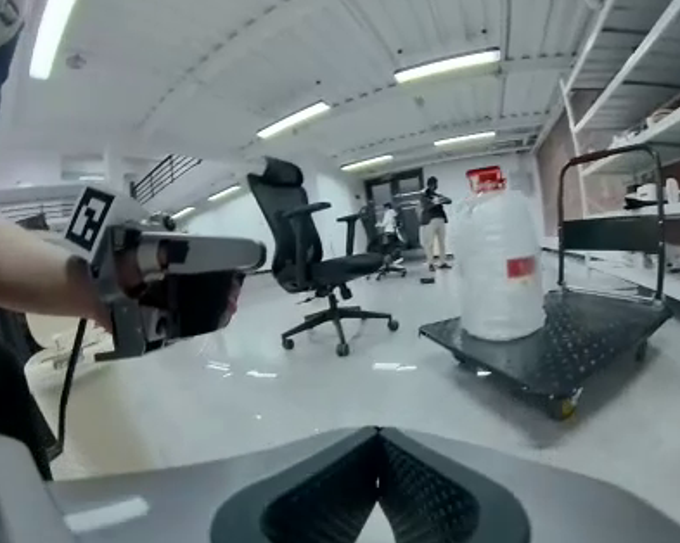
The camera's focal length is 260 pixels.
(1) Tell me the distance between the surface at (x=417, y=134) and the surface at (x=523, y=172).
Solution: ~2.55 meters
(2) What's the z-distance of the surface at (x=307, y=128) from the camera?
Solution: ~4.44 meters
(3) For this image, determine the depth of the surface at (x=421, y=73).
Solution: ~2.58 meters
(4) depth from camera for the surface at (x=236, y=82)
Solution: ~2.97 meters
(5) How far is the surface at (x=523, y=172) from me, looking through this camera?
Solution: ~4.92 meters
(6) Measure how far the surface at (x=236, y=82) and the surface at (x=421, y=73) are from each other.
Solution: ~2.26 meters
